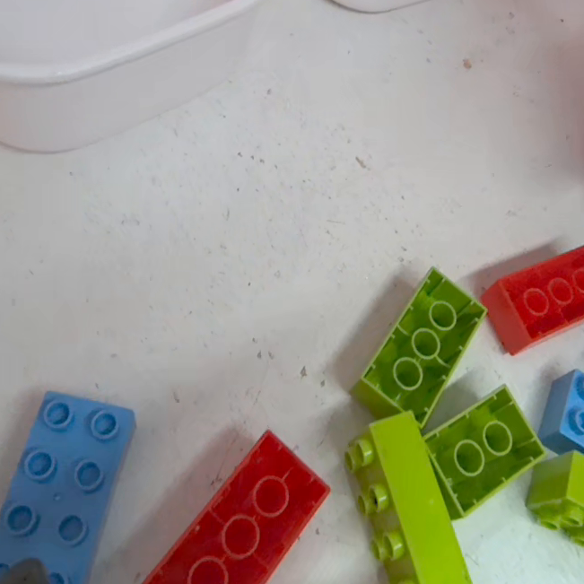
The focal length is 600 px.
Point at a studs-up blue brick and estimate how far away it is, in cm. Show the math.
Position in the image: (80, 436)
Edge pixels: (8, 492), (103, 521)
Apparent size = sqrt((103 - 8)^2 + (521 - 492)^2) = 99 px
Physical size ≈ 3.2 cm
Depth = focal length * physical size / apparent size = 600 * 3.2 / 99 = 19.4 cm
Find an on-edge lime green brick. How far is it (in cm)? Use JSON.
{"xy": [414, 541], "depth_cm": 21.5}
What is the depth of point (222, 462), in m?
0.239
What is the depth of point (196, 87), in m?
0.296
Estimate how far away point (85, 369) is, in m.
0.241
